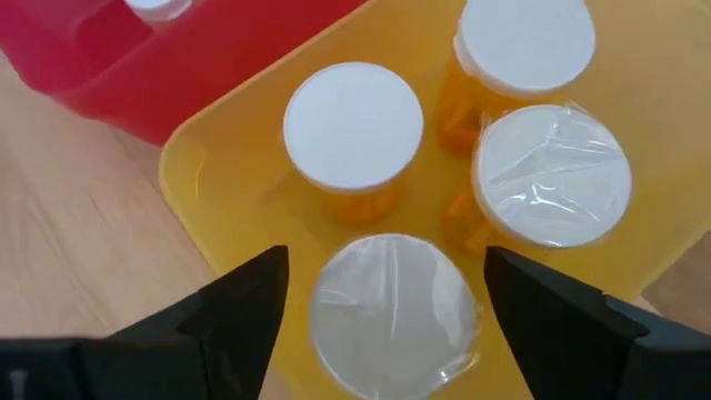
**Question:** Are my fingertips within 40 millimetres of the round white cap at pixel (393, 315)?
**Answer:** yep

